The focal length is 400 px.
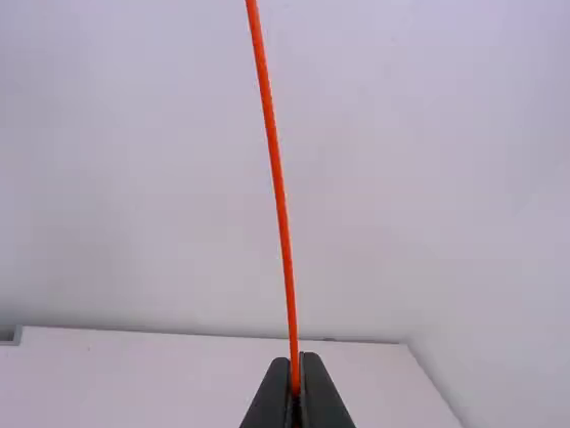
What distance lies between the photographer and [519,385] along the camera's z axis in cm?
71.8

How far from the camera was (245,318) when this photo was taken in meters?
0.690

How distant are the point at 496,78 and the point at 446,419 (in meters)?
0.638

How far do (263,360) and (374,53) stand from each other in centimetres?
50.1

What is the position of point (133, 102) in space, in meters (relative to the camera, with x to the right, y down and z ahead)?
(-0.161, -0.118, 0.435)

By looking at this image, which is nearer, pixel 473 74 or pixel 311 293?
pixel 473 74

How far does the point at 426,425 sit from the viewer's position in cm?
73.0

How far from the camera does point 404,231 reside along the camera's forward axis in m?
0.722

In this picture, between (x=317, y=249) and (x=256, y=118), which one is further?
(x=317, y=249)

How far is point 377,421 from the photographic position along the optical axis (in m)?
0.678

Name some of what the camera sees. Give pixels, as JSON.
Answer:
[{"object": "strap", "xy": [277, 185]}]

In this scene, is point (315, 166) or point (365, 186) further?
point (365, 186)

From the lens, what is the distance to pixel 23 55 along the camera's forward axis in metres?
0.376

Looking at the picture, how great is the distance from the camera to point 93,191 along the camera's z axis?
47.1cm

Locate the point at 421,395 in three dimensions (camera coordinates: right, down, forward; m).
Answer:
(0.280, 0.374, 0.800)

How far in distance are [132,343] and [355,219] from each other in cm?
38.9

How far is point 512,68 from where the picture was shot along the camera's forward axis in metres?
0.601

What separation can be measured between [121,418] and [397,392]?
20.73 inches
